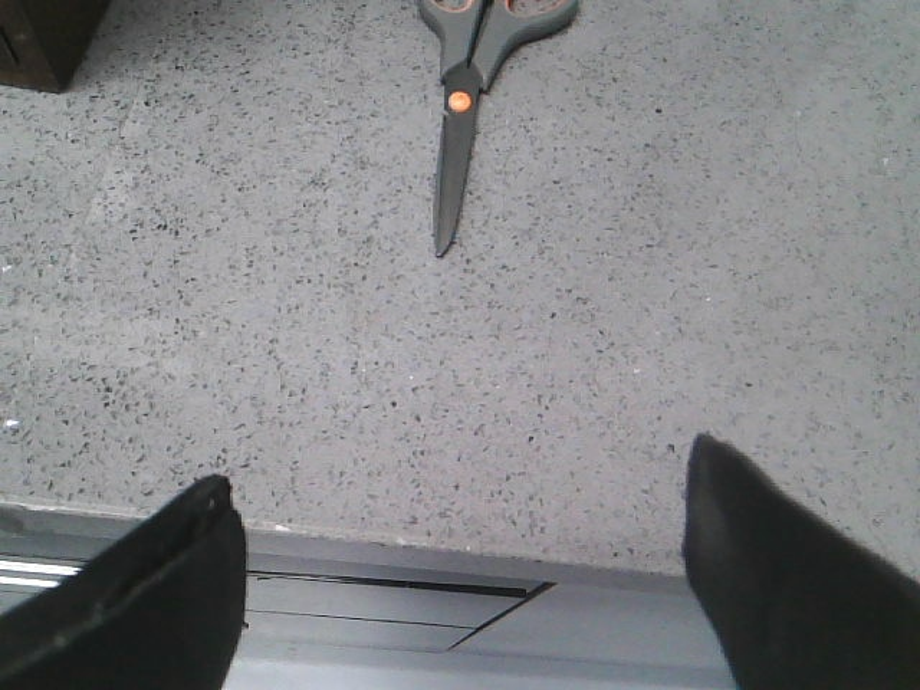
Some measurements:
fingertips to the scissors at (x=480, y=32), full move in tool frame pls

Right by 7 mm, up by 84 mm, forward by 280 mm

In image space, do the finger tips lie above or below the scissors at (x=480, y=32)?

Below

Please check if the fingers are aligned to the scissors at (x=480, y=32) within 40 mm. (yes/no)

No

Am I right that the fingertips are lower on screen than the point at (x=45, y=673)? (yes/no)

No

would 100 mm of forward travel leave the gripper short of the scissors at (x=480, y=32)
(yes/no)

Yes

